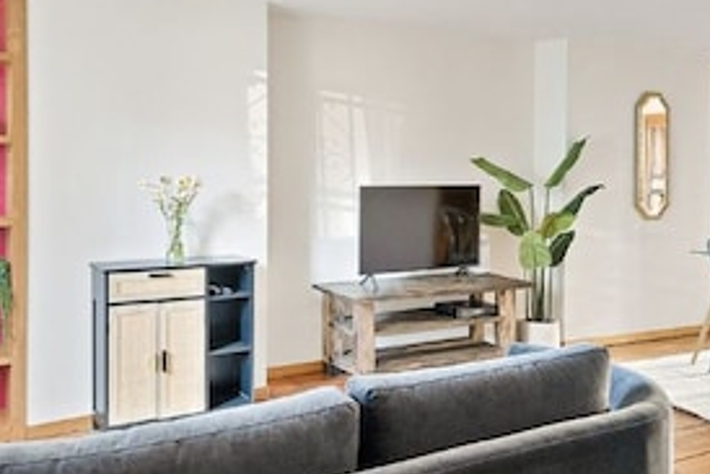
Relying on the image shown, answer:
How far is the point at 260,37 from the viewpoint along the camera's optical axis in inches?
176

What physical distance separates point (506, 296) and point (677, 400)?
3.92 ft

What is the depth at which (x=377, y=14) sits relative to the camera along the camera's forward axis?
4.85 meters

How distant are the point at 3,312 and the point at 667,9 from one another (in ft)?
13.3

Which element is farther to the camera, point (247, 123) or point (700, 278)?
point (700, 278)

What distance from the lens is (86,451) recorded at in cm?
170

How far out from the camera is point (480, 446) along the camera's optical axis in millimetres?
2000

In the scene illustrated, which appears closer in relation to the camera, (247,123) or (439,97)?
(247,123)

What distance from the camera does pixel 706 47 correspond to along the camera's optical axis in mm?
6232

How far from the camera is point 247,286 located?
4.34 metres

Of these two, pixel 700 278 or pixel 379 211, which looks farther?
pixel 700 278

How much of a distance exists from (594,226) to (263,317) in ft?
9.60

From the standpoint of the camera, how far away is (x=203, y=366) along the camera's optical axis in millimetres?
4118

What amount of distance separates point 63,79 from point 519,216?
128 inches

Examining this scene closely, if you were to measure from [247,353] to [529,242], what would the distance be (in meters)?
2.21

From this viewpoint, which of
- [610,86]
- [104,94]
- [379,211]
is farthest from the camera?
[610,86]

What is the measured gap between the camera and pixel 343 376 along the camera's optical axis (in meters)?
5.11

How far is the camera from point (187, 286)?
406 cm

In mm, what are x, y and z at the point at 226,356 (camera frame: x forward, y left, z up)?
(4425, 716, -649)

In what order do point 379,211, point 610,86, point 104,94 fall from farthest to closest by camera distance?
point 610,86 > point 379,211 > point 104,94

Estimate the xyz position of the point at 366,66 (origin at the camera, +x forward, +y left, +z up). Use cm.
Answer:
(521, -8, 117)

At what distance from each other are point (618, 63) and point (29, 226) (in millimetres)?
4484

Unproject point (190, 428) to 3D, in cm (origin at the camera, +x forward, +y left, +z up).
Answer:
(180, 37, -42)
